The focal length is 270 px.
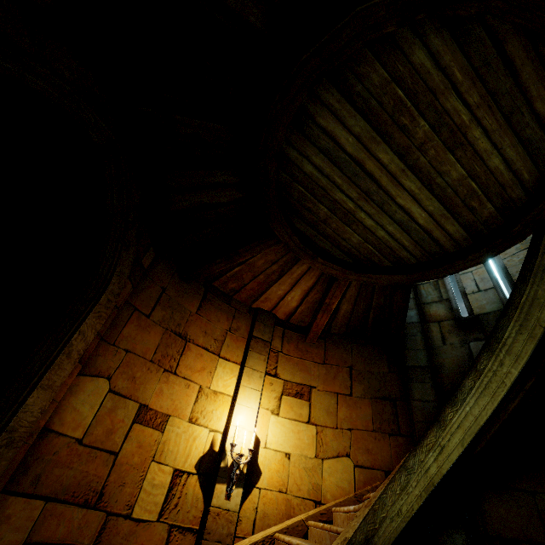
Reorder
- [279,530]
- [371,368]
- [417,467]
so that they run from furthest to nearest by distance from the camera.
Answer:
[371,368]
[279,530]
[417,467]

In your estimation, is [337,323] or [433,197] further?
[337,323]

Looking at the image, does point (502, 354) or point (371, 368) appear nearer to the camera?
point (502, 354)

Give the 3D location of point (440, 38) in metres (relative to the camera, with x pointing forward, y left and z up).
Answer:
(2.48, -1.53, 2.13)

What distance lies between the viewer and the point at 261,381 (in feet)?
18.4

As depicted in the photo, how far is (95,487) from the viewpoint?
11.6ft

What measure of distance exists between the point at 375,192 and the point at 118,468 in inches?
205

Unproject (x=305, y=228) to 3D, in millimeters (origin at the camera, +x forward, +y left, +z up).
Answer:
(4316, -519, 695)

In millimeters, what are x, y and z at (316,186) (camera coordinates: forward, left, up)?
(3750, -604, 1189)

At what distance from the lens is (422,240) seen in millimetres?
4109

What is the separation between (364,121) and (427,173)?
1.05 m

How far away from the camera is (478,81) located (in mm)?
2652

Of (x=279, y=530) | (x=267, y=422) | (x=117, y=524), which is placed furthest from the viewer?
(x=267, y=422)

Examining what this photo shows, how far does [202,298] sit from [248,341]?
140 cm

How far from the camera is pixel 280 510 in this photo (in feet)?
15.0

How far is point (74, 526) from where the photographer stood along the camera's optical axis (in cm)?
328

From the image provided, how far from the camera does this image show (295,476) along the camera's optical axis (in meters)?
4.91

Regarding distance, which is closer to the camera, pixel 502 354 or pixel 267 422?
pixel 502 354

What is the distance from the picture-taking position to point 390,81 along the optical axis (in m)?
2.77

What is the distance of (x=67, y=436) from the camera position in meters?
3.46

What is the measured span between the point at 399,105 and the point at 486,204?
5.92 feet

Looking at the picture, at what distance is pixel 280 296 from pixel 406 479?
3921 millimetres

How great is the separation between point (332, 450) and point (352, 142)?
17.6 feet
